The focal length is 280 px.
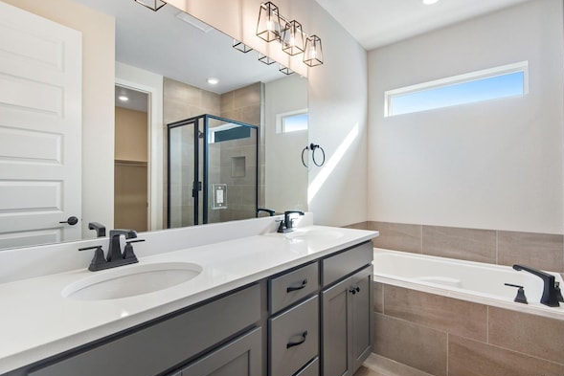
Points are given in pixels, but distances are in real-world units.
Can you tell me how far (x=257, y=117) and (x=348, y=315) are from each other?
1352 millimetres

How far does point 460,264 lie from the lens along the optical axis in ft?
8.07

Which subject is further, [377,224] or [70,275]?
[377,224]

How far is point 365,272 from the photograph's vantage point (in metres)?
1.77

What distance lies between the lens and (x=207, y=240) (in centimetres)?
150

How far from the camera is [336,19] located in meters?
2.56

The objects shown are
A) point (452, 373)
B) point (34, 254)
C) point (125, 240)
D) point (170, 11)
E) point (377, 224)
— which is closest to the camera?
point (34, 254)

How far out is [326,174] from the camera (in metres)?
2.49

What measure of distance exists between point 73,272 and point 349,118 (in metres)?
2.52

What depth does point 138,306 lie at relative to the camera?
0.71 metres

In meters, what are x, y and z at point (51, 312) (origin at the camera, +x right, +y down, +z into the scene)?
(-0.56, 0.30, 0.69)

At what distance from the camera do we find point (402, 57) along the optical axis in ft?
9.55

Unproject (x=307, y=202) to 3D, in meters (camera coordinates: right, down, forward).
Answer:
(0.22, 0.12, 2.29)

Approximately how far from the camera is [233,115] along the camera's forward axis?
5.63 feet

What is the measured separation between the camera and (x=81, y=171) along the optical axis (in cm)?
109

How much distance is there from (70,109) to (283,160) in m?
1.32

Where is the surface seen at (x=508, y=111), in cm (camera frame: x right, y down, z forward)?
(195, -66, 233)

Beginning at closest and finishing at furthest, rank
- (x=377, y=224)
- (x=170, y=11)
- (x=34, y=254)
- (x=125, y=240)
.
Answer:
(x=34, y=254) < (x=125, y=240) < (x=170, y=11) < (x=377, y=224)

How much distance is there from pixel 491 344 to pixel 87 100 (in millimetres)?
2408

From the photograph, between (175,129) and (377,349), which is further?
(377,349)

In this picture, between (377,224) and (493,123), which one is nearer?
(493,123)

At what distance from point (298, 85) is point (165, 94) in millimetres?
1139

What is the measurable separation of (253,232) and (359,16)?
2.16 meters
